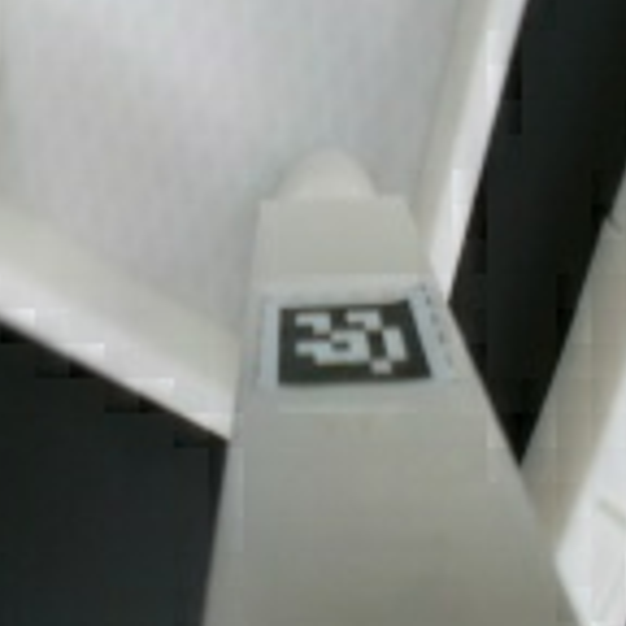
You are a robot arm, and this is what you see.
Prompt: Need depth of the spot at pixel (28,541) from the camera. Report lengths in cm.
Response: Depth: 19.3 cm.

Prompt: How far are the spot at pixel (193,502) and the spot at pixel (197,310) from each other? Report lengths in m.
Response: It's about 0.032 m.

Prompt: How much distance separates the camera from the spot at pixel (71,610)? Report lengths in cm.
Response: Approximately 19.7 cm.

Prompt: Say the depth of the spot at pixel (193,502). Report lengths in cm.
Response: Estimated at 19.3 cm.

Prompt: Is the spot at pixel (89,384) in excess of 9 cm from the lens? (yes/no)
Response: yes

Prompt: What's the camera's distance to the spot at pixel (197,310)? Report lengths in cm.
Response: Estimated at 18.3 cm.

